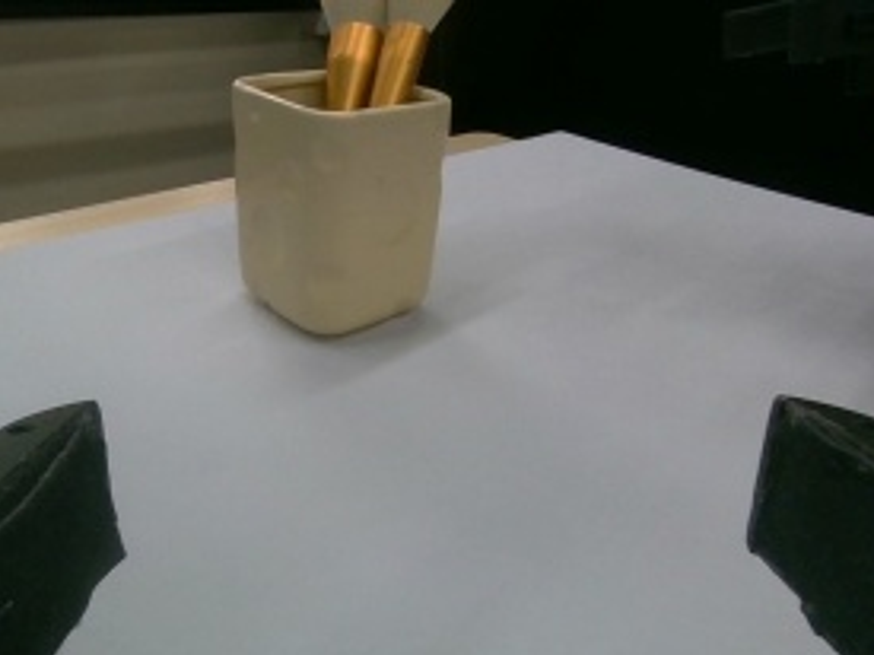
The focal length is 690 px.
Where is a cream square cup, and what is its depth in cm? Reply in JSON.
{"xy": [335, 166], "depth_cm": 28.6}
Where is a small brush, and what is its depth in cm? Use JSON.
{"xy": [402, 74], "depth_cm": 31.9}
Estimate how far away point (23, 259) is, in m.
0.395
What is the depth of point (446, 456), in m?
0.271
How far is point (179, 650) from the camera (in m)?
0.194
